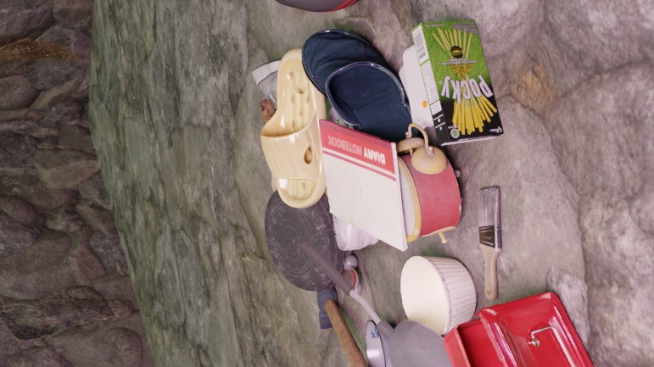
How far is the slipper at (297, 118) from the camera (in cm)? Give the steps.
Edges: (294, 49), (292, 207)
Actual span across the line of sight ≈ 25.2 cm
Span in pixels = √((294 − 292)² + (207 − 49)²) = 158 px
Focal length ≈ 780 px
Distance = focal length × actual span / span in pixels = 780 × 25.2 / 158 = 124.4 cm
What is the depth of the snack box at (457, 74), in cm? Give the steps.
Edges: (442, 21), (471, 141)
Actual span across the line of sight ≈ 15.1 cm
Span in pixels = √((471 − 442)² + (141 − 21)²) = 123 px
Distance = focal length × actual span / span in pixels = 780 × 15.1 / 123 = 95.8 cm
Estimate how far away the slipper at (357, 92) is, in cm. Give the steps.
Edges: (317, 31), (401, 140)
Actual span across the line of sight ≈ 19.8 cm
Span in pixels = √((401 − 317)² + (140 − 31)²) = 138 px
Distance = focal length × actual span / span in pixels = 780 × 19.8 / 138 = 111.9 cm
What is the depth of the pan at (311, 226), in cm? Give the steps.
Edges: (262, 100), (324, 291)
Actual span across the line of sight ≈ 35.2 cm
Span in pixels = √((324 − 262)² + (291 − 100)²) = 201 px
Distance = focal length × actual span / span in pixels = 780 × 35.2 / 201 = 136.6 cm
